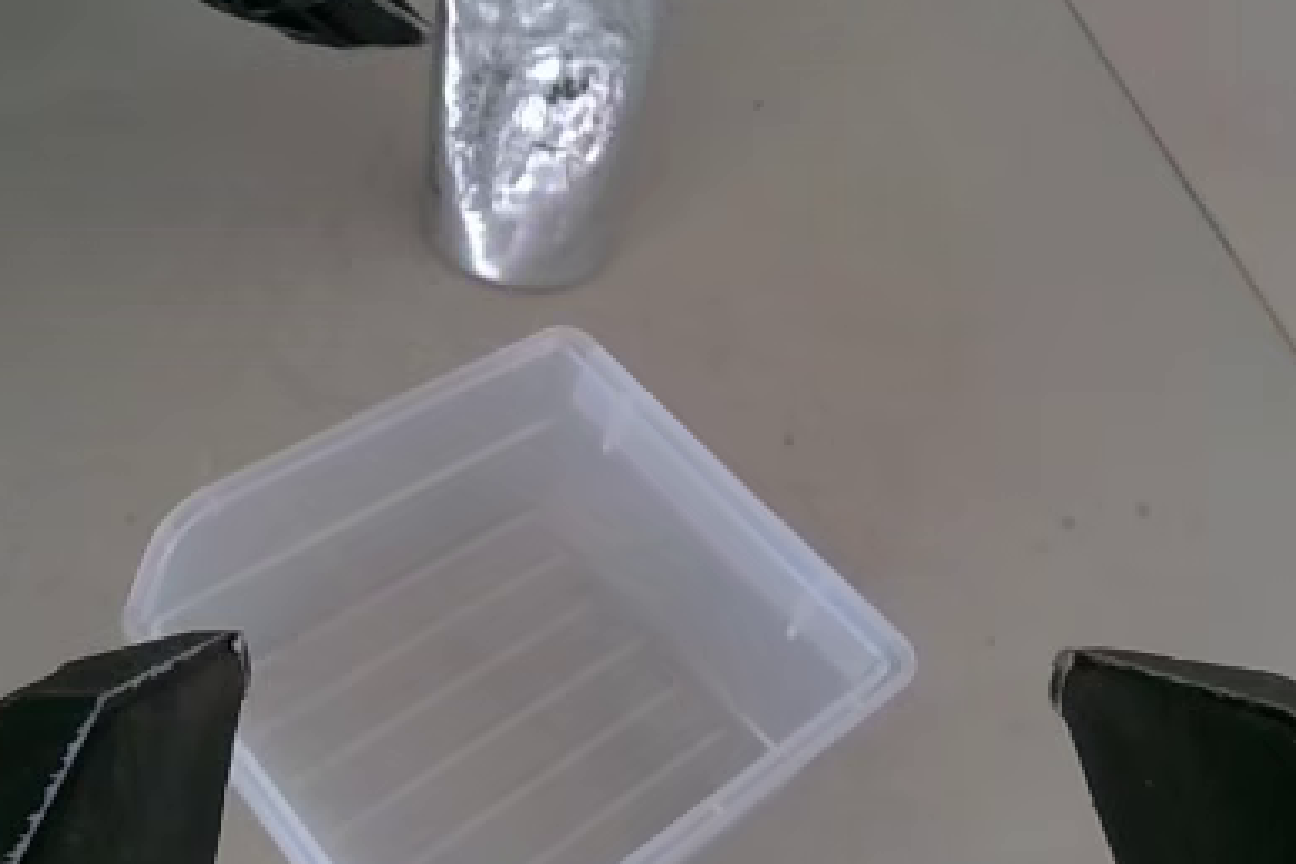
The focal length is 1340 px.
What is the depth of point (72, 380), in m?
0.303
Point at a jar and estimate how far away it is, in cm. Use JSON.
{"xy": [557, 35], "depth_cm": 28.9}
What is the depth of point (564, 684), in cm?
28.1
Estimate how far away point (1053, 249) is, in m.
0.398
